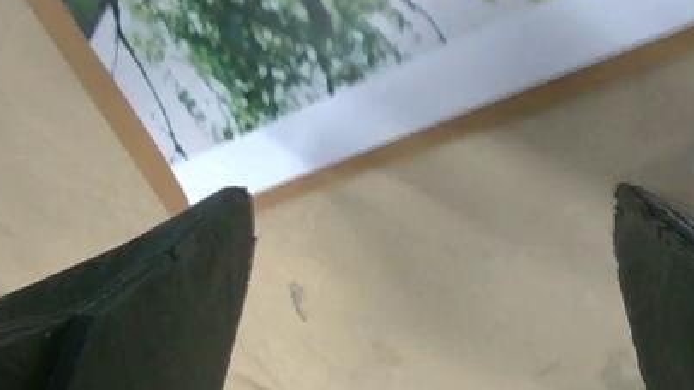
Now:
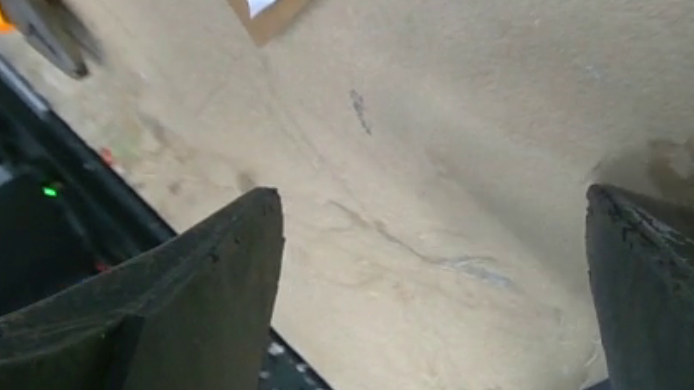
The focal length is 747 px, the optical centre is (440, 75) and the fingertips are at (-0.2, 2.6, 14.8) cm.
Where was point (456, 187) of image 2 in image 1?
[397, 372]
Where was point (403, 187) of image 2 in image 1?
[333, 368]
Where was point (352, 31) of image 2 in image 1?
[308, 233]
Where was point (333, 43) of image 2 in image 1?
[280, 240]
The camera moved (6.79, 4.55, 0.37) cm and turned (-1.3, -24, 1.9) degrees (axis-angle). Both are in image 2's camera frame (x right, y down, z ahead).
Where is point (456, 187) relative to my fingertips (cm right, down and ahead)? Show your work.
Same point in image 1: (397, 372)
Lens distortion: small
Corrected for the turn = (397, 372) rotated by (1.3, 24, -1.9) degrees = (732, 368)
Disparity in x = 732 - 456 = 276 px
Pixels from centre = 732 - 440 = 292 px
Depth = (focal length * move right - pixels from centre * move ahead) / disparity = (747 * 6.79 - 292 * 0.37) / 276 = (5072.13 - 108.04) / 276 = 4964.09 / 276 = 18.0 cm
Right of the camera = (x - centre x) * depth / focal length = (456 - 440) * 18.0 / 747 = 0.4 cm
Down from the camera = (y - centre y) * depth / focal length = (187 - 75) * 18.0 / 747 = 2.7 cm
Offset = (right, down, depth) - fingertips = (0.4, 2.7, 18.0) - (-0.2, 2.6, 14.8) = (0.6, 0.1, 3.2) cm
Between the fingers? no
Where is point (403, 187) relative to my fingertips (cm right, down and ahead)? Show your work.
Same point in image 1: (333, 368)
Lens distortion: small
Corrected for the turn = (333, 368) rotated by (1.3, 24, -1.9) degrees = (662, 355)
Disparity in x = 662 - 403 = 259 px
Pixels from centre = 662 - 440 = 222 px
Depth = (focal length * move right - pixels from centre * move ahead) / disparity = (747 * 6.79 - 222 * 0.37) / 259 = (5072.13 - 82.14) / 259 = 4989.99 / 259 = 19.3 cm
Right of the camera = (x - centre x) * depth / focal length = (403 - 440) * 19.3 / 747 = -1.0 cm
Down from the camera = (y - centre y) * depth / focal length = (187 - 75) * 19.3 / 747 = 2.9 cm
Offset = (right, down, depth) - fingertips = (-1.0, 2.9, 19.3) - (-0.2, 2.6, 14.8) = (-0.8, 0.3, 4.5) cm
Between the fingers? no
